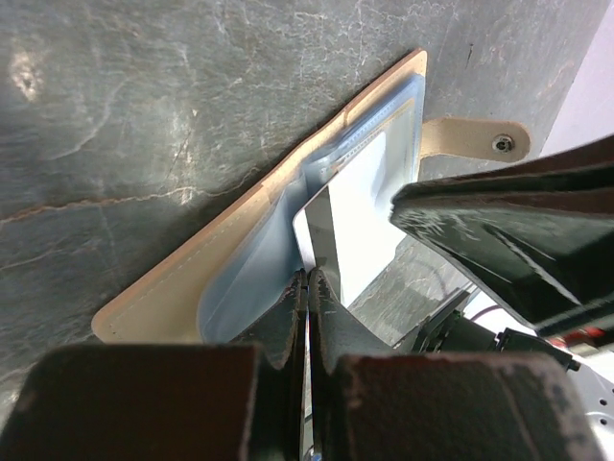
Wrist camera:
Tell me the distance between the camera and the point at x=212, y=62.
88 millimetres.
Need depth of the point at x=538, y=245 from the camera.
146 millimetres.
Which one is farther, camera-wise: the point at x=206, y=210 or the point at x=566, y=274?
The point at x=566, y=274.
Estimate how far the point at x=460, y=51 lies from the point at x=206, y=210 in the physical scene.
169 millimetres.
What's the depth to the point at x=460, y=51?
199 millimetres.
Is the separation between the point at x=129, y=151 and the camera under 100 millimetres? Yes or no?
Yes.
